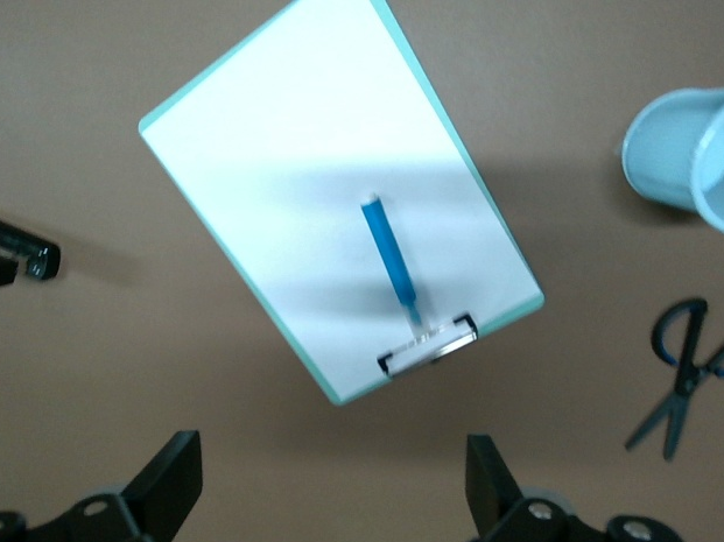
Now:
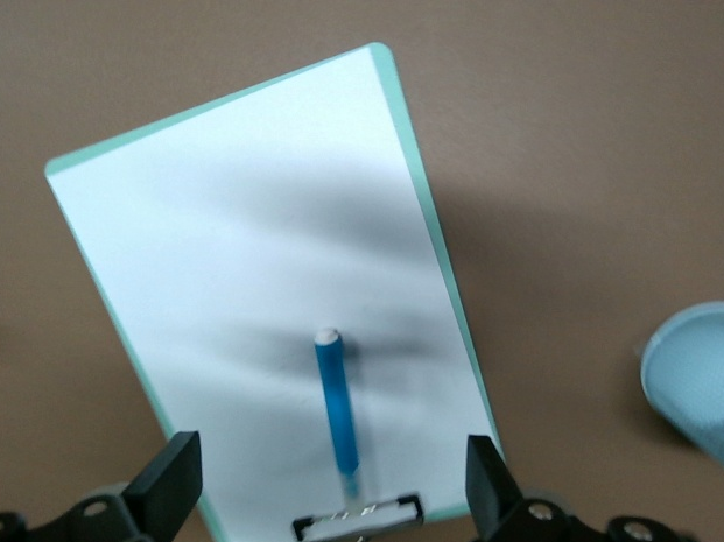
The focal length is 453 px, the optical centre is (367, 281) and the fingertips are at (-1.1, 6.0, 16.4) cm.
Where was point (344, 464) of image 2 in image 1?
[404, 297]
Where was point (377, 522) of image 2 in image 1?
[441, 343]
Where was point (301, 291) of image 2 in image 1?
[342, 170]
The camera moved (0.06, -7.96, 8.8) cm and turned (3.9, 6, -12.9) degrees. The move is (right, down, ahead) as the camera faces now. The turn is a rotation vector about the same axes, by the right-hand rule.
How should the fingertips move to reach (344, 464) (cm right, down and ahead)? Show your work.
Same point in image 1: (404, 297)
Lens distortion: small
With the camera's turn undone = (404, 297) rotated by (-3.9, -6, 12.9) degrees = (349, 330)
Disparity in y = 330 - 464 = -134 px
Pixels from centre = 330 - 281 = 49 px
Depth = (focal length * move down - pixels from centre * move ahead) / disparity = (453 * (-7.96) - 49 * 8.8) / (-134) = (-3605.88 - 431.2) / (-134) = -4037.08 / (-134) = 30.1 cm
Right of the camera = (x - centre x) * depth / focal length = (344 - 367) * 30.1 / 453 = -1.5 cm
Down from the camera = (y - centre y) * depth / focal length = (464 - 281) * 30.1 / 453 = 12.2 cm
Offset = (right, down, depth) - fingertips = (-1.5, 12.2, 30.1) - (-1.1, 6.0, 16.4) = (-0.4, 6.2, 13.7) cm
If I closed now, would that point be between the fingertips? no
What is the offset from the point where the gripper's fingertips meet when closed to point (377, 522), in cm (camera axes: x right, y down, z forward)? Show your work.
Same point in image 1: (441, 343)
Lens distortion: small
With the camera's turn undone = (441, 343) rotated by (-3.9, -6, 12.9) degrees = (375, 384)
Disparity in y = 384 - 522 = -138 px
Pixels from centre = 384 - 281 = 103 px
Depth = (focal length * move down - pixels from centre * move ahead) / disparity = (453 * (-7.96) - 103 * 8.8) / (-138) = (-3605.88 - 906.4) / (-138) = -4512.28 / (-138) = 32.7 cm
Right of the camera ~ 0.7 cm
Down from the camera ~ 17.5 cm
Offset = (right, down, depth) - fingertips = (0.7, 17.5, 32.7) - (-1.1, 6.0, 16.4) = (1.8, 11.5, 16.3) cm
If I closed now, would that point be between the fingertips? no
